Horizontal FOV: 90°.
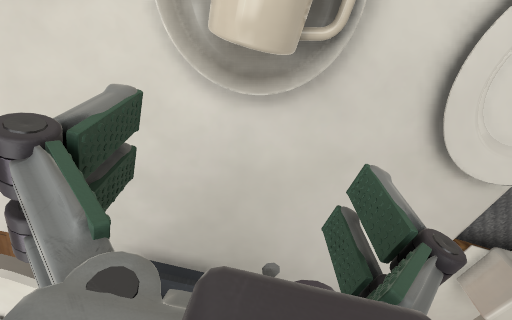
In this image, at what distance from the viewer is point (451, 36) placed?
0.882ft

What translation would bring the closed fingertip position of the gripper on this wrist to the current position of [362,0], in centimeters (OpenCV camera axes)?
(9.5, -14.0, 8.0)

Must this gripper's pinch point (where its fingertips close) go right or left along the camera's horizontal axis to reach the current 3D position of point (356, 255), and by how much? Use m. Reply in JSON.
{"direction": "right", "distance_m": 0.052}

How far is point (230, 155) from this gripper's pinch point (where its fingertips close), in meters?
0.214

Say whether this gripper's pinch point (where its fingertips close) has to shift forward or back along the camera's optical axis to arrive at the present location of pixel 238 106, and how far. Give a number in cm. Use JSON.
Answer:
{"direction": "forward", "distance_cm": 17.6}

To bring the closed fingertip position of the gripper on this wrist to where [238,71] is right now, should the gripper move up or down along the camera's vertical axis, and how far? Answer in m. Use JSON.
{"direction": "up", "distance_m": 0.098}

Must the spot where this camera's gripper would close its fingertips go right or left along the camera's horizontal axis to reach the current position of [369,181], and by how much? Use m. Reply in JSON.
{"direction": "right", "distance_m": 0.060}

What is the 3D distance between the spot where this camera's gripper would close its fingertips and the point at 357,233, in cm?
6.5

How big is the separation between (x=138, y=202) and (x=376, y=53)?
0.379 metres

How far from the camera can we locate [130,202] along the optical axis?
1.293ft

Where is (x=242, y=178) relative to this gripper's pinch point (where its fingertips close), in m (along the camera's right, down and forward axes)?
(-0.014, 0.021, 0.231)

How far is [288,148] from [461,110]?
202 millimetres

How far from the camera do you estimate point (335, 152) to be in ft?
1.125

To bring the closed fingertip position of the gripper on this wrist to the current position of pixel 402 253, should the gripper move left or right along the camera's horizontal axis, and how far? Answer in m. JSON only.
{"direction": "right", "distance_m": 0.062}

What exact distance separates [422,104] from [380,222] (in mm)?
263

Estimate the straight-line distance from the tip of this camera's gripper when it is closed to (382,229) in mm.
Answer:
69

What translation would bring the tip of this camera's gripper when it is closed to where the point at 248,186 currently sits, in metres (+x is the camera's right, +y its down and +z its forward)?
(-0.006, 0.033, 0.239)

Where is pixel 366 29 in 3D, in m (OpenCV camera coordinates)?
(0.115, -0.136, 0.267)

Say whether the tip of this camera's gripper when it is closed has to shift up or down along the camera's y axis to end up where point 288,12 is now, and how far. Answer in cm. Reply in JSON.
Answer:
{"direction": "up", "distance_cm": 11.4}

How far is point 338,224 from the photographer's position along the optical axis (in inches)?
5.52
